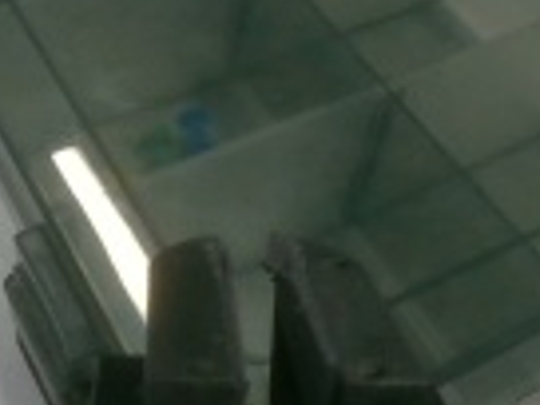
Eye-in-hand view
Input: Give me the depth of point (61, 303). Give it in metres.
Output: It's about 0.127 m away.
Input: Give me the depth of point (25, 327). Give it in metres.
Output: It's about 0.135 m away.
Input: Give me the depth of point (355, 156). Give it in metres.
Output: It's about 0.164 m away.
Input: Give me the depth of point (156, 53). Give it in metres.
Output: It's about 0.186 m away.
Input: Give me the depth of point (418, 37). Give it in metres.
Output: It's about 0.223 m away.
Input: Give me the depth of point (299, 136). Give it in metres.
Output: It's about 0.149 m away.
